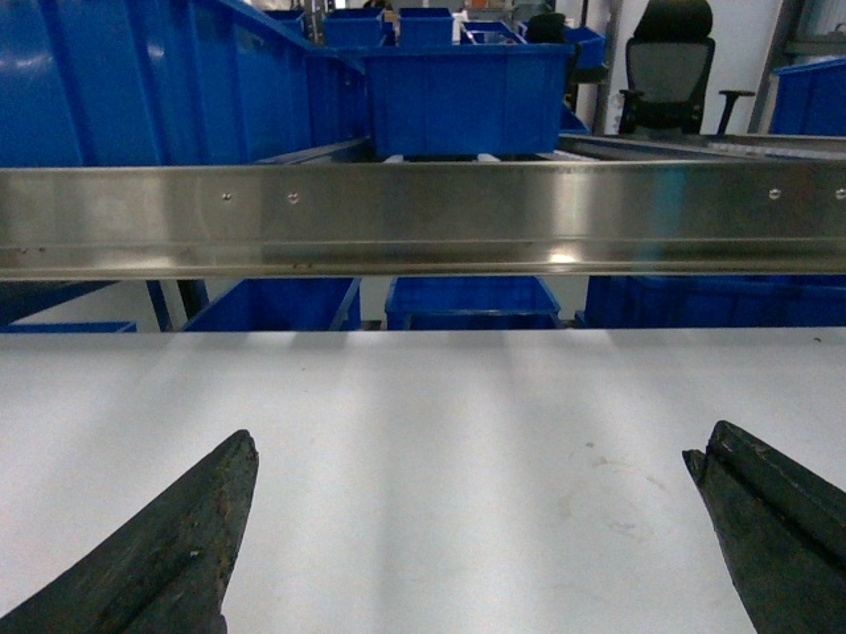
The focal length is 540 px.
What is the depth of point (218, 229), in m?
0.460
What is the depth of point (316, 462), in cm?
40.0
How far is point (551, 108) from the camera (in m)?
0.925
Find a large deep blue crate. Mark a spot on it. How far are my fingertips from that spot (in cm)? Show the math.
Where the fingertips would meet: at (482, 451), depth ≈ 10.0 cm
Large deep blue crate: at (442, 99), depth ≈ 90.7 cm
Forward = object depth - fingertip depth = 90.7 - 10.0 = 80.7 cm
Right of the fingertips ≈ 0.2 cm
Down from the fingertips ≈ -41.5 cm
Straight-line distance = √(forward² + right² + down²) = √(80.7² + 0.2² + (-41.5)²) = 90.7 cm
